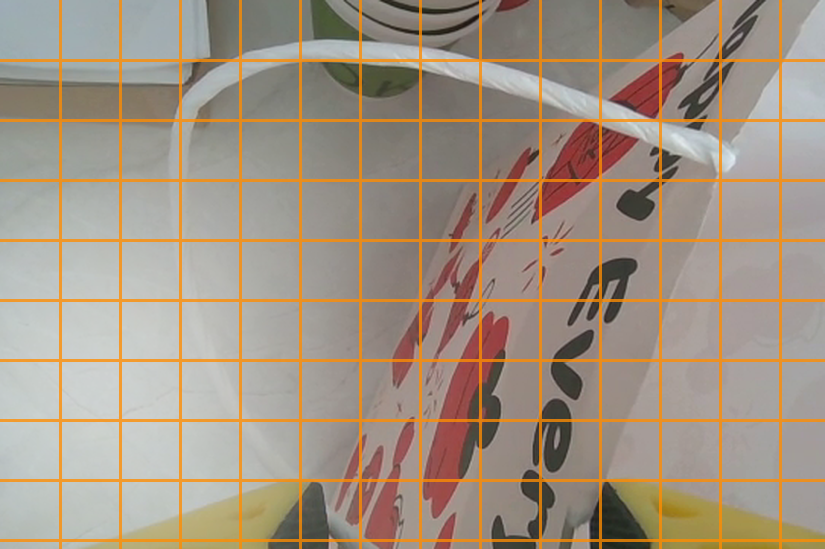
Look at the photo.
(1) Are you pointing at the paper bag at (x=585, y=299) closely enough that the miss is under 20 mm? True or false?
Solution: False
